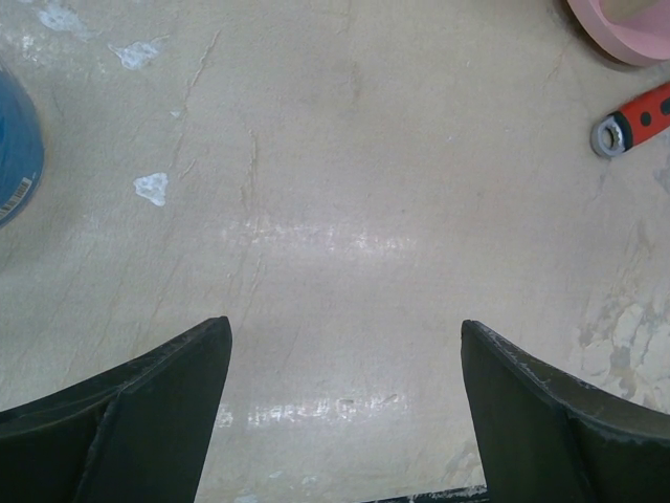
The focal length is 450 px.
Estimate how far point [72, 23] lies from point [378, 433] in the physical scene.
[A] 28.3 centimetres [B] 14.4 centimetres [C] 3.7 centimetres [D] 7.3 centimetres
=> [A] 28.3 centimetres
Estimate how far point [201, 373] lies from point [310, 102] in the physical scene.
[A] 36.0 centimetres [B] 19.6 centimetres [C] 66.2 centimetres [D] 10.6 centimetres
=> [B] 19.6 centimetres
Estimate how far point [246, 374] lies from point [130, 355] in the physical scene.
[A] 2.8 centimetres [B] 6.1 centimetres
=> [B] 6.1 centimetres
